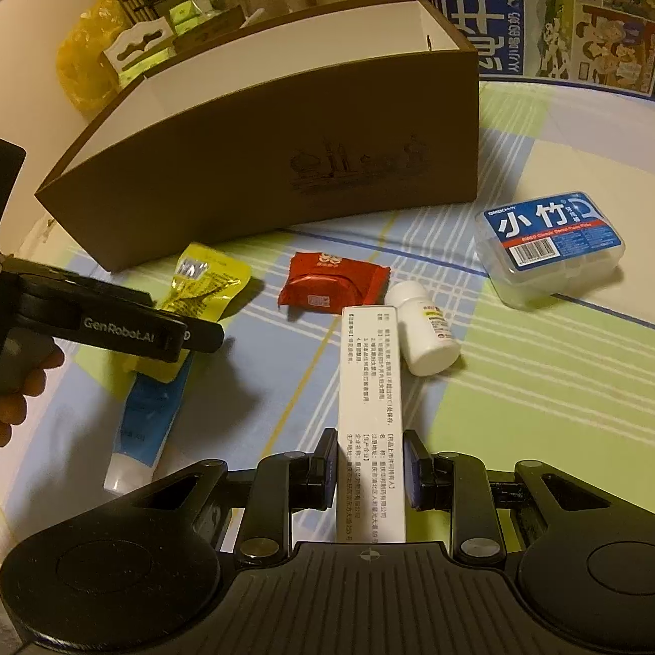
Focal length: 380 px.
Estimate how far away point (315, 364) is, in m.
0.218
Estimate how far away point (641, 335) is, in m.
0.187
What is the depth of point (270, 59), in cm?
33.2
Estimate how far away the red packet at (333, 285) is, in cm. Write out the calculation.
Real span ≈ 3.5 cm
Opposite edges: (329, 312), (338, 256)
Apparent span = √((338 - 329)² + (312 - 256)²) = 57 px
Distance from the camera = focal length · real span / apparent span = 380 · 3.5 / 57 = 23.3 cm
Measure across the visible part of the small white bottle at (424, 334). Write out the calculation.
Real span ≈ 5.3 cm
Opposite edges: (402, 282), (440, 371)
Apparent span = √((440 - 402)² + (371 - 282)²) = 97 px
